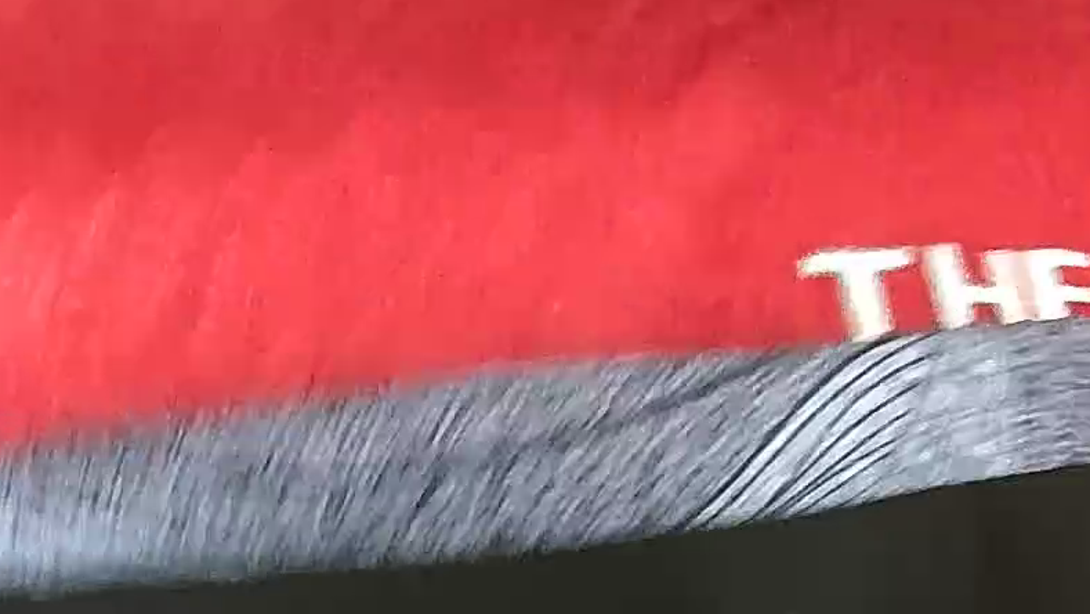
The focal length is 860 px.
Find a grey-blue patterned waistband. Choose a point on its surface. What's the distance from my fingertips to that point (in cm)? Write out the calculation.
Where the fingertips would meet: at (425, 601), depth ≈ 13.1 cm
Grey-blue patterned waistband: at (594, 452), depth ≈ 14.9 cm
Forward = object depth − fingertip depth = 14.9 − 13.1 = 1.8 cm
Right of the fingertips ≈ 3.0 cm
Down from the fingertips ≈ -2.2 cm
Distance = √(forward² + right² + down²) = √(1.8² + 3.0² + (-2.2)²) = 4.1 cm
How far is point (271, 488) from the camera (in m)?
0.146
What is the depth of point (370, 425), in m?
0.149
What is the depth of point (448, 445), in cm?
14.8
